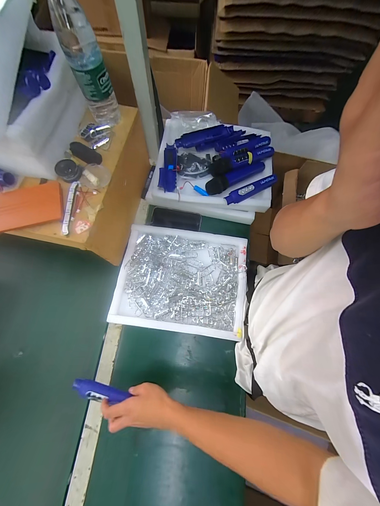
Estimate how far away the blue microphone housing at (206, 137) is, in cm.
58.5
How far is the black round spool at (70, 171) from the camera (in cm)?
40.3
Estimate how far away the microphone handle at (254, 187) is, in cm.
54.6
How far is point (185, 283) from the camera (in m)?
0.513
